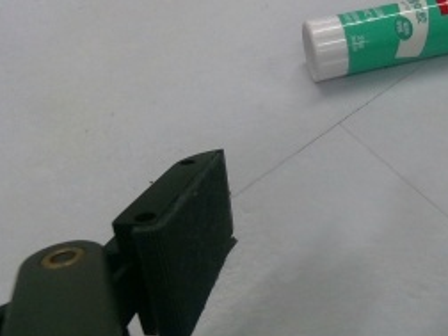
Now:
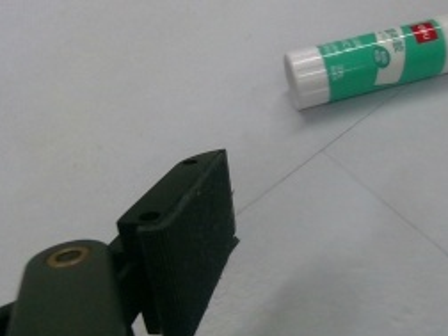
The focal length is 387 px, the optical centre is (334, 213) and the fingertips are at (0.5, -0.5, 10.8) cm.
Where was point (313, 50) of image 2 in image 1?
[334, 19]
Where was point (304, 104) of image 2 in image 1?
[322, 75]
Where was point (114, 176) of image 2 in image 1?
[126, 143]
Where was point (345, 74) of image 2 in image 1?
[366, 45]
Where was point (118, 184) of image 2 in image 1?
[130, 151]
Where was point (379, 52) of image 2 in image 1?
[402, 23]
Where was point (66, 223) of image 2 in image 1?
[77, 188]
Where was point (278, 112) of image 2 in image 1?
[294, 84]
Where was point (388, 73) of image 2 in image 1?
[410, 46]
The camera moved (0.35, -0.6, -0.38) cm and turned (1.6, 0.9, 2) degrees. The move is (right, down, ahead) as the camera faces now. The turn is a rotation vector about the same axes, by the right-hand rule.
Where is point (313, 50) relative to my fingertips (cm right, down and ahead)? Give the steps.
Same point in image 1: (334, 19)
Lens distortion: small
With the camera's turn undone = (334, 19) rotated by (-1.6, -0.9, -2) degrees = (321, 33)
Shift in y = 33 - 50 = -17 px
Pixels from centre = 33 - 213 = -180 px
Depth = (focal length · move down - pixels from centre · move ahead) / shift = (387 · (-0.6) - (-180) · (-0.38)) / (-17) = (-232.2 - 68.4) / (-17) = -300.6 / (-17) = 17.7 cm
Right of the camera = (x - centre x) · depth / focal length = (313 - 334) · 17.7 / 387 = -1.0 cm
Down from the camera = (y - centre y) · depth / focal length = (50 - 213) · 17.7 / 387 = -7.5 cm
Offset = (right, down, depth) - fingertips = (-1.0, -7.5, 17.7) - (0.5, -0.5, 10.8) = (-1.5, -7.0, 6.9) cm
Is that point where the fingertips would close? no
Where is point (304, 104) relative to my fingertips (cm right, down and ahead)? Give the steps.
Same point in image 1: (322, 75)
Lens distortion: small
With the camera's turn undone = (322, 75) rotated by (-1.6, -0.9, -2) degrees = (311, 88)
Shift in y = 88 - 104 = -16 px
Pixels from centre = 88 - 213 = -125 px
Depth = (focal length · move down - pixels from centre · move ahead) / shift = (387 · (-0.6) - (-125) · (-0.38)) / (-16) = (-232.2 - 47.5) / (-16) = -279.7 / (-16) = 17.5 cm
Right of the camera = (x - centre x) · depth / focal length = (304 - 334) · 17.5 / 387 = -1.4 cm
Down from the camera = (y - centre y) · depth / focal length = (104 - 213) · 17.5 / 387 = -4.9 cm
Offset = (right, down, depth) - fingertips = (-1.4, -4.9, 17.5) - (0.5, -0.5, 10.8) = (-1.9, -4.4, 6.7) cm
Is that point where the fingertips would close? no
